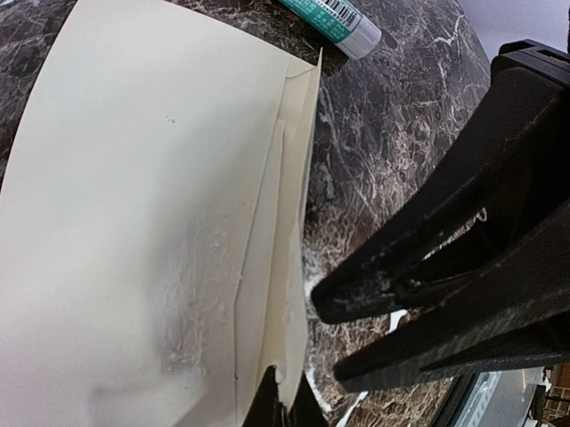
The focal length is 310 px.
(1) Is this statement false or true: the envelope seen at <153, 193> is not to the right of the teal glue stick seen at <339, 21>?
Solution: true
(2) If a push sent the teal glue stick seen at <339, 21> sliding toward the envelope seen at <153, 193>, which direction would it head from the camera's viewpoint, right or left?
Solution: left
